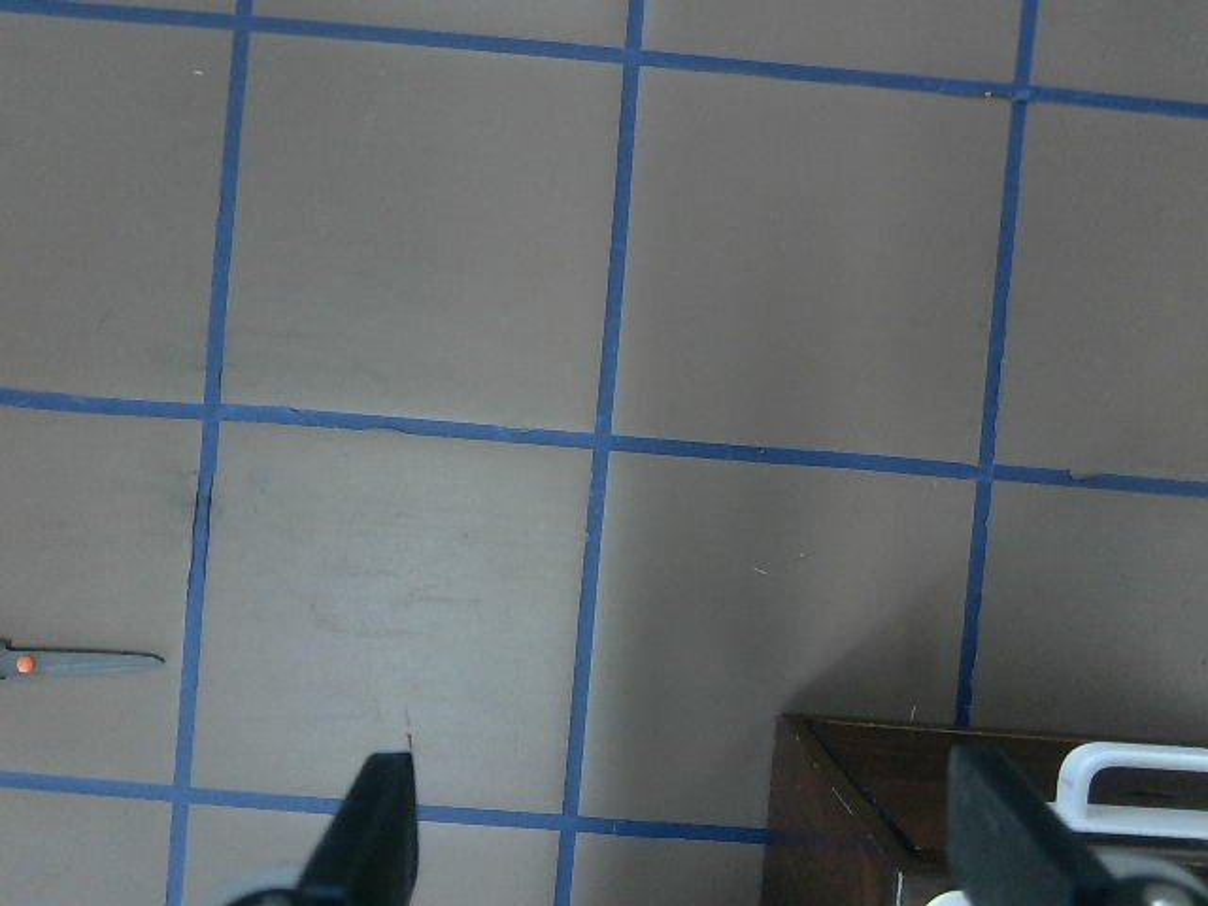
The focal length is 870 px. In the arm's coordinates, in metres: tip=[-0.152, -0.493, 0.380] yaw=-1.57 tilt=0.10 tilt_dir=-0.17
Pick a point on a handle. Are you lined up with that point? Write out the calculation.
Handle: pixel (1088, 759)
Spot straight below the gripper: (619, 545)
Gap right in the picture ~ 0.202 m
Gap up in the picture ~ -0.081 m
Picture right, in the arm's axes = (cos(yaw), sin(yaw)) = (cos(-1.57), sin(-1.57)) = (0.001, -1.000)
Picture up, in the arm's axes = (-sin(yaw), cos(yaw)) = (1.000, 0.001)
Move = gap right * picture right + gap up * picture up = 0.202 * (0.001, -1.000) + (-0.081) * (1.000, 0.001) = (-0.081, -0.202) m
New position = tip + move = (-0.152, -0.493) + (-0.081, -0.202) = (-0.233, -0.695) m
Distance to move = sqrt((-0.081)**2 + (-0.202)**2) = 0.218 m
Lined up (within 0.02 m)? 0.218 >= 0.02, so no
